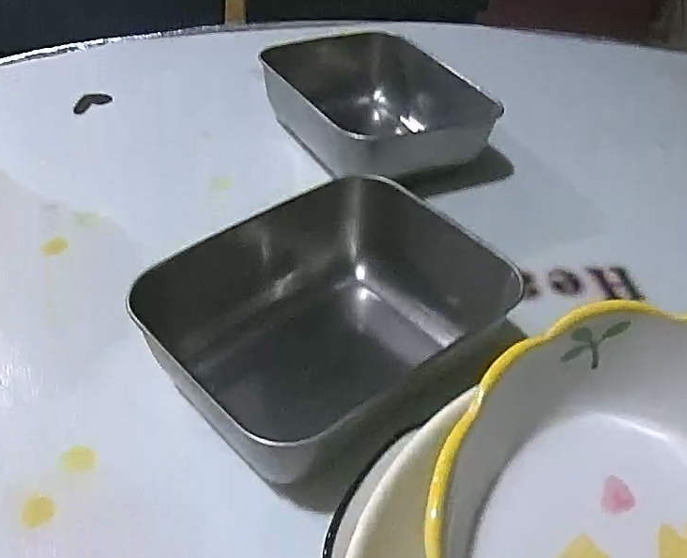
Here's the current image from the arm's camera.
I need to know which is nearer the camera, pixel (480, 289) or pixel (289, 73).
Pixel (480, 289).
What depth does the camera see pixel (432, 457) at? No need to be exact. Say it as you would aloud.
One hundred seventy-seven millimetres.
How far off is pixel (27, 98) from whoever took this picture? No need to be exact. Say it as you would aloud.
Four hundred seventy-six millimetres.
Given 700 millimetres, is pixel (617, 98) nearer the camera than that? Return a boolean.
True
